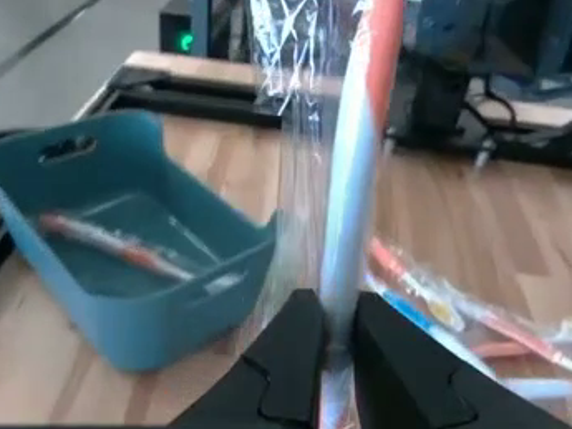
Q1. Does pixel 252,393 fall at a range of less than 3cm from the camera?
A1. no

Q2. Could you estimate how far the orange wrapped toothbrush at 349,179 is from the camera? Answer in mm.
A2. Close to 95mm.

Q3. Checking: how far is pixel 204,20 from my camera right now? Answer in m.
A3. 1.670m, roughly.

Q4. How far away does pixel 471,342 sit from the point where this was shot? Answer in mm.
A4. 387mm from the camera.

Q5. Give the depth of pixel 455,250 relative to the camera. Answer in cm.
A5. 47.3cm from the camera.

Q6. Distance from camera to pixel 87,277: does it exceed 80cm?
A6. no

